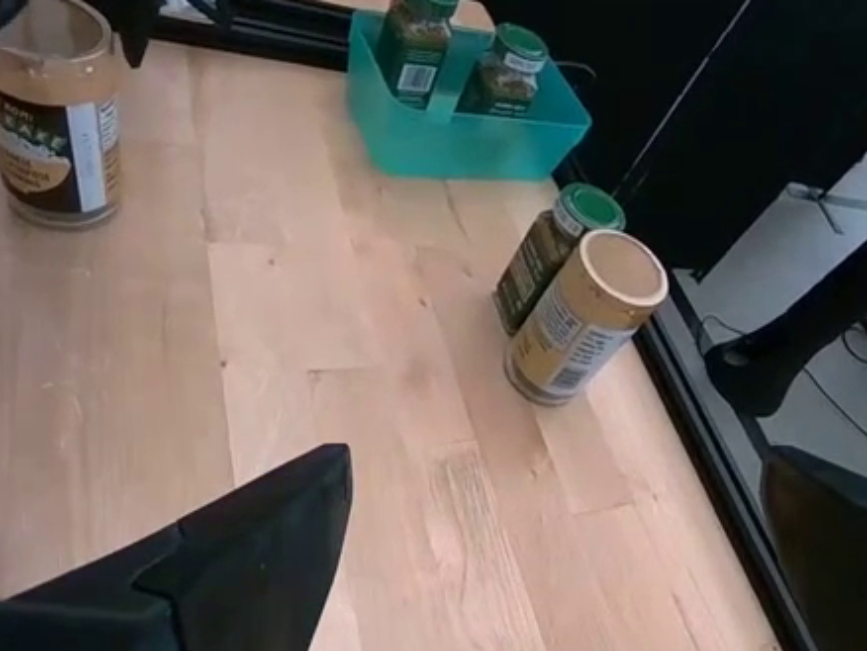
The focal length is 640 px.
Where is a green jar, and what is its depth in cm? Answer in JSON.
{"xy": [416, 36], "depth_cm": 49.3}
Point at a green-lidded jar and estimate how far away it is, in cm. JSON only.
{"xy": [586, 210], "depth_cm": 39.4}
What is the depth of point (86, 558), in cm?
28.0
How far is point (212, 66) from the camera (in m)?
0.502
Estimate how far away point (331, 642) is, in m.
0.300
